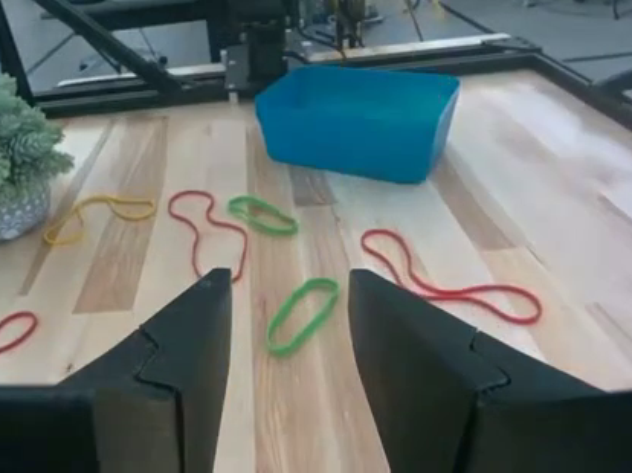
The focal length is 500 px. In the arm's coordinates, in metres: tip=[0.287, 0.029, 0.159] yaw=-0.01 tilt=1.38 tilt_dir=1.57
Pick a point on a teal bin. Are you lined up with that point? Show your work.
Teal bin: pixel (353, 121)
Spot straight below the gripper: below the picture
Error right in the picture ≈ 0.081 m
Error up in the picture ≈ 0.342 m
Picture right, in the arm's axes = (cos(yaw), sin(yaw)) = (cos(-0.01), sin(-0.01)) = (1.000, -0.010)
Picture up, in the arm's axes = (-sin(yaw), cos(yaw)) = (0.010, 1.000)
Move = error right × picture right + error up × picture up = 0.081 × (1.000, -0.010) + 0.342 × (0.010, 1.000) = (0.084, 0.341) m
Goal = tip + move = (0.287, 0.029) + (0.084, 0.341) = (0.371, 0.370) m
Length of the move = √(0.084² + 0.341²) = 0.351 m
Lined up (within 0.02 m)? 0.351 ≥ 0.02, so no
